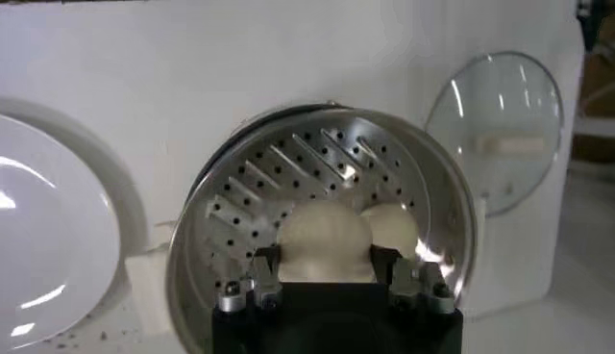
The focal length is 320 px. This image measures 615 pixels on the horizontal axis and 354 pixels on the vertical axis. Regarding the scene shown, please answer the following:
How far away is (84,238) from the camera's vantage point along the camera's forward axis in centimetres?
42.0

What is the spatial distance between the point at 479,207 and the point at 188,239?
506mm

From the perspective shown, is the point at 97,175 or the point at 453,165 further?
the point at 97,175

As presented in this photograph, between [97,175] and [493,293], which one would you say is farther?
[493,293]

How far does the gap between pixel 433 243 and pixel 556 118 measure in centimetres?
42.0

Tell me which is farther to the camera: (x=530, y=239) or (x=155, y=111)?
(x=530, y=239)

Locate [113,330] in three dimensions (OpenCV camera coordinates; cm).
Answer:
(-29.8, 22.9, 47.1)

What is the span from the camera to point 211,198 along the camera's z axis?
12.34 inches

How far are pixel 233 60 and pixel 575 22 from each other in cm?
57.8

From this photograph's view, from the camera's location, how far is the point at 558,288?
0.72 meters

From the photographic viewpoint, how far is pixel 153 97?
408 millimetres

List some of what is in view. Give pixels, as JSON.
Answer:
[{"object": "baozi", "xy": [325, 239]}]

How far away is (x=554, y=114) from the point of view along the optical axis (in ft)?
1.87

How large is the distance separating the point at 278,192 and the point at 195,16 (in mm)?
256

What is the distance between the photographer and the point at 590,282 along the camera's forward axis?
0.73 metres

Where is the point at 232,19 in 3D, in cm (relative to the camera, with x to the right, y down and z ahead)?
(-10.3, -20.7, 40.9)

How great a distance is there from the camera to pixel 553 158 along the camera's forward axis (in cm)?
58.9

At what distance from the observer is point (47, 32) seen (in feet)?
1.20
